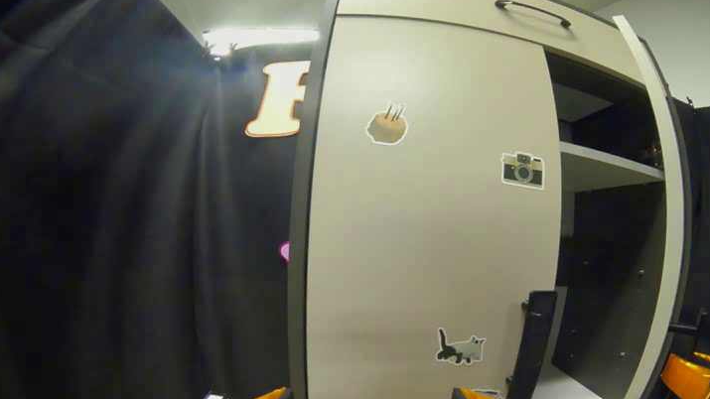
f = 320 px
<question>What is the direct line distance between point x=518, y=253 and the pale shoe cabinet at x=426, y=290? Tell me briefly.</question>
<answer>That's roughly 10.2 centimeters.</answer>
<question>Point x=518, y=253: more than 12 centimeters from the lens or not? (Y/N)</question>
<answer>Y</answer>
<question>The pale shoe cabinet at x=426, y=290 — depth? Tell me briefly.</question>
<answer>Roughly 27.6 centimeters.</answer>
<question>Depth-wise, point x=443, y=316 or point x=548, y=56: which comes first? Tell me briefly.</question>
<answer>Point x=443, y=316 is nearer the lens.</answer>
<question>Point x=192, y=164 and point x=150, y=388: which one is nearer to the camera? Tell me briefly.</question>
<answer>Point x=150, y=388 is the nearer one.</answer>
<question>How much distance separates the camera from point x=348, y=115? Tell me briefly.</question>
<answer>Somewhere near 30.0 centimeters.</answer>
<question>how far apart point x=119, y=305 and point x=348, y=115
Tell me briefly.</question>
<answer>Roughly 68.7 centimeters in a straight line.</answer>
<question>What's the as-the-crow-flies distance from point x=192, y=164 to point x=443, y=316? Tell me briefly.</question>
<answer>About 85.9 centimeters.</answer>
